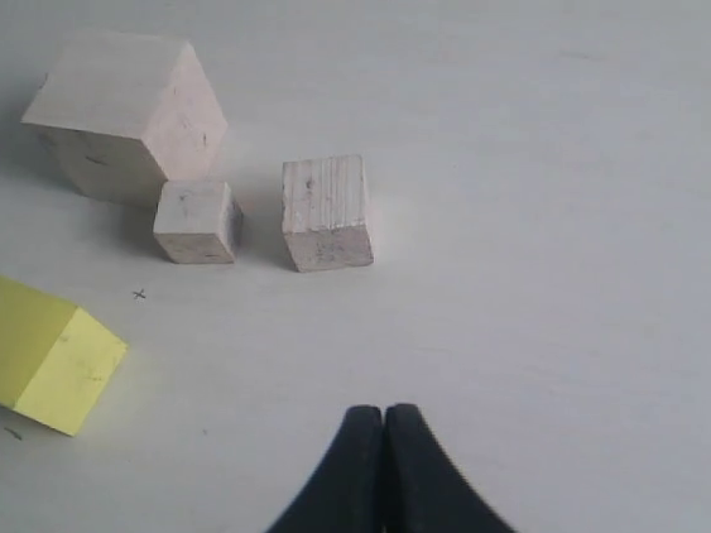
(1) Would placing the smallest cube located at (196,227) require less free space than placing the large cube located at (126,113)?
Solution: yes
(2) Which side of the yellow cube located at (44,359), right or left as the camera sees it, would you poke so that it slides farther from the smallest cube located at (196,227)?
Solution: right
(3) Imagine a barrier running down the right edge of the frame. Which would be nearer to it sideways, the smallest cube located at (196,227) or the yellow cube located at (44,359)?
Solution: the smallest cube
(4) Would the claim that the large cube located at (126,113) is larger than the smallest cube located at (196,227) be incorrect for the real objects?
Solution: no
